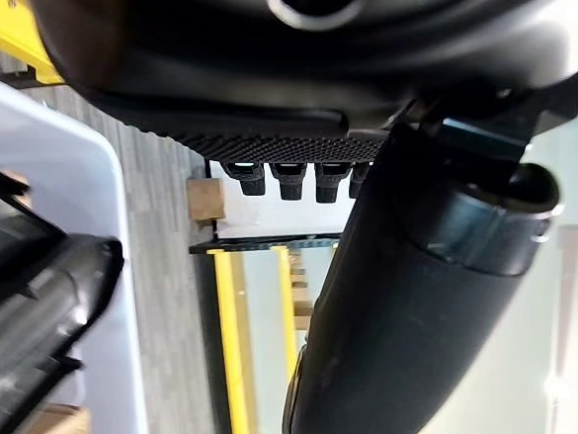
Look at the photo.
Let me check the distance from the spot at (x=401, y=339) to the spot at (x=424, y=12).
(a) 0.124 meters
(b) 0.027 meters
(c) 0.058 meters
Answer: c
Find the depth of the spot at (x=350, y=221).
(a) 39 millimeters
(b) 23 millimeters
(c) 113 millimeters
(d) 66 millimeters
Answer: d
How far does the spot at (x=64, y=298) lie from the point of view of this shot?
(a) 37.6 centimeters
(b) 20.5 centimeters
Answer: a
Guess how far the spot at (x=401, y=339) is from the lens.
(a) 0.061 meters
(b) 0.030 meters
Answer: a
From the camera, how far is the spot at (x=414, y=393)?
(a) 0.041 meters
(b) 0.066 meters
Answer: b
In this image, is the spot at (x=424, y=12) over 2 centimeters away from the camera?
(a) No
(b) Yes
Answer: b
